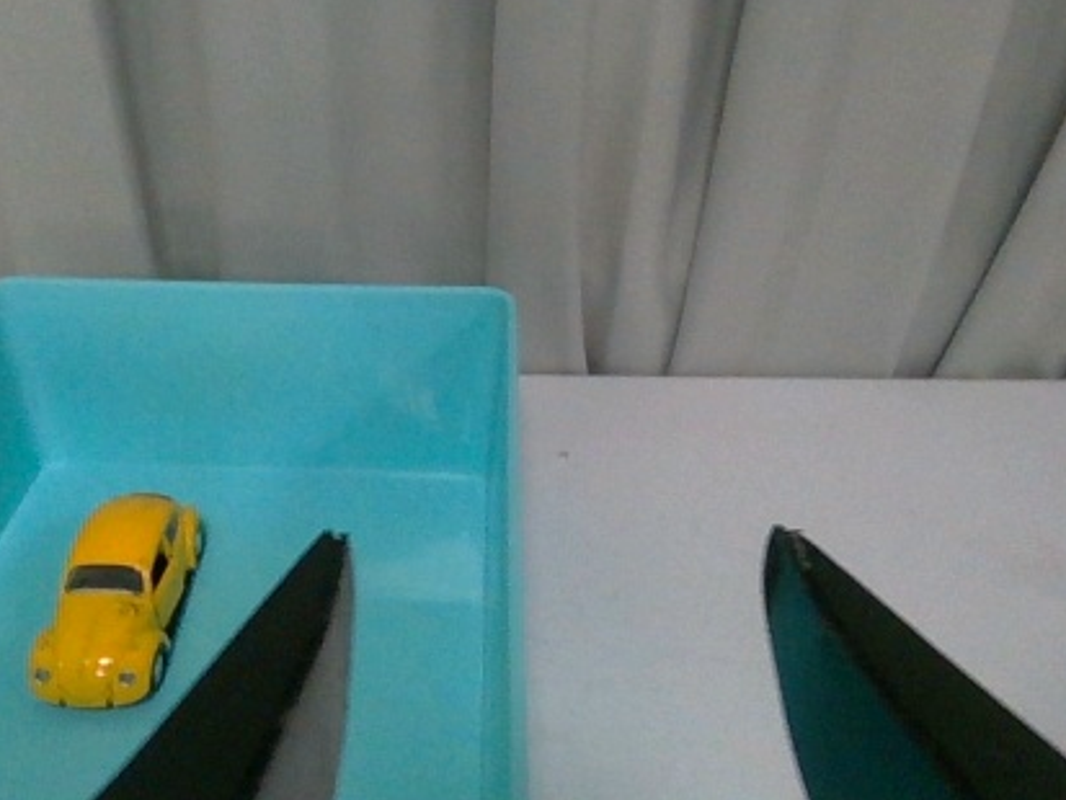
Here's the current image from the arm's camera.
Q1. How much distance separates the camera from the toy located at x=117, y=597?
a: 24.3 centimetres b: 63.4 centimetres c: 15.1 centimetres d: 39.3 centimetres
A1. d

Q2. What size is the toy located at x=117, y=597 along its longest edge?
a: 8.9 centimetres b: 13.8 centimetres c: 3.7 centimetres d: 5.7 centimetres
A2. a

Q3. Tell me if the toy located at x=117, y=597 would slide into a 7.5 centimetres opening without touching the sides.
a: No b: Yes
A3. b

